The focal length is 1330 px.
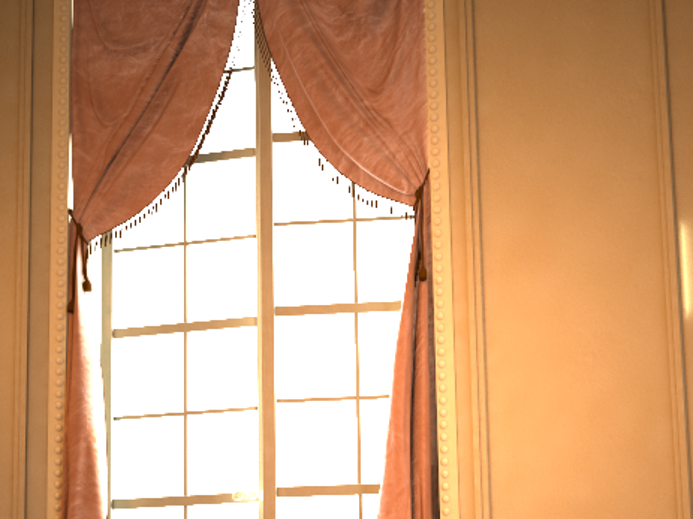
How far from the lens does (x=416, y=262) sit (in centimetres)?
433

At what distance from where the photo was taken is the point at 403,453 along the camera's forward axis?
4069mm

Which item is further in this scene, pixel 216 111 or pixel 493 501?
pixel 216 111

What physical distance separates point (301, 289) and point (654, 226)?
1.30 metres

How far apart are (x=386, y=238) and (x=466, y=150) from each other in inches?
18.9

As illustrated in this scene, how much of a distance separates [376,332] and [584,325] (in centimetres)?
84

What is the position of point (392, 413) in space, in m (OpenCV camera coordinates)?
(0.14, 0.48, 4.12)

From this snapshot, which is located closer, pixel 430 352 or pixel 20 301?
pixel 430 352

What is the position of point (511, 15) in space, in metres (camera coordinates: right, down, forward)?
(0.53, -0.77, 4.34)

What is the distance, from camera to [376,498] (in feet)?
14.3

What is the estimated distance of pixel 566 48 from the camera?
4185mm

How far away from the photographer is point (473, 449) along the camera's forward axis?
403 centimetres

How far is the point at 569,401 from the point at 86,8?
231 cm

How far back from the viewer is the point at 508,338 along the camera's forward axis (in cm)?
408

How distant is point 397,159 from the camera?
175 inches

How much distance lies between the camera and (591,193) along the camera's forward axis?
158 inches

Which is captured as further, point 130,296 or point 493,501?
point 130,296

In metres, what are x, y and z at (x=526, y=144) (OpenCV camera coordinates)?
(0.56, -0.36, 4.20)

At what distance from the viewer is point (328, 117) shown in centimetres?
454

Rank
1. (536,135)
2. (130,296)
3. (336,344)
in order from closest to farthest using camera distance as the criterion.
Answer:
(536,135), (336,344), (130,296)

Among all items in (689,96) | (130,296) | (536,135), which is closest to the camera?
(689,96)

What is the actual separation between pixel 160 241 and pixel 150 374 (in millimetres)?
490

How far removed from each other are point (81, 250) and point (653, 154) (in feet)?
6.56
